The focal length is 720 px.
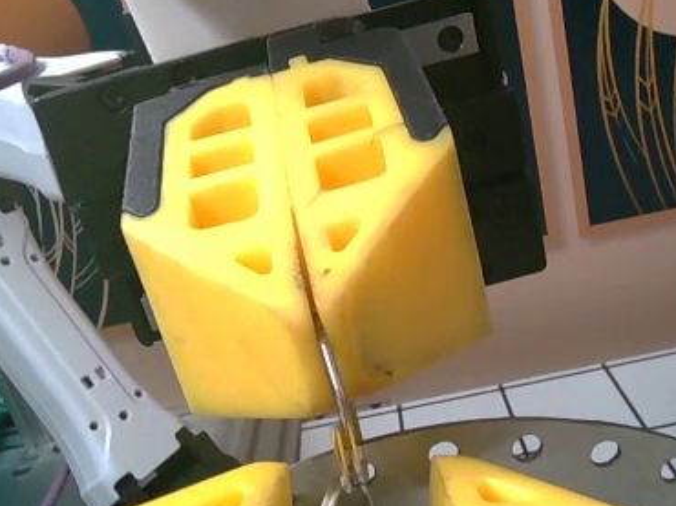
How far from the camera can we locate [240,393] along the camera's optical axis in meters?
0.101

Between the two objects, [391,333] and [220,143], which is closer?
[391,333]

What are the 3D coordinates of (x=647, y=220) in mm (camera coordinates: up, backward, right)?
(33, -722, 312)

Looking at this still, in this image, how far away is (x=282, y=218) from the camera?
0.329ft

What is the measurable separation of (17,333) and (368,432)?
1.196ft

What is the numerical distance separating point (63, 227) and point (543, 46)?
0.483 meters

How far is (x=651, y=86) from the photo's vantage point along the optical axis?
2.224ft

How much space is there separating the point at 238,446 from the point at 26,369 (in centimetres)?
30.1

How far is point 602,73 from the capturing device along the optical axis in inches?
26.56

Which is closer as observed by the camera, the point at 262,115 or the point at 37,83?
the point at 262,115

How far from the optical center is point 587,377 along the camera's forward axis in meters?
0.683

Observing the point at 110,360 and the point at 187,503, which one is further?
the point at 110,360

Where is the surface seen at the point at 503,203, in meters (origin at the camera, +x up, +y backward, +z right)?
(0.011, -0.164, 0.038)

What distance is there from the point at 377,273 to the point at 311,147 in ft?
0.094

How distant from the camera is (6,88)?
1.068ft

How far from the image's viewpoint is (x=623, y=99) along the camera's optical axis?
683 mm

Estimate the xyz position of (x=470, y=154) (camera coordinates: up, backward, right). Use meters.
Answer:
(0.022, -0.162, 0.030)

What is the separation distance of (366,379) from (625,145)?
2.227 feet

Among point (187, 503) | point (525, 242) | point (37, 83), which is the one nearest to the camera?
point (187, 503)

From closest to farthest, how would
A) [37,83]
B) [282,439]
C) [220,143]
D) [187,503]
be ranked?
1. [187,503]
2. [220,143]
3. [37,83]
4. [282,439]

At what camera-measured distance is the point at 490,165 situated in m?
0.162

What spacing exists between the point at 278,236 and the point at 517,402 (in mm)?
618

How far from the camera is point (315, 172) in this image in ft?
0.346
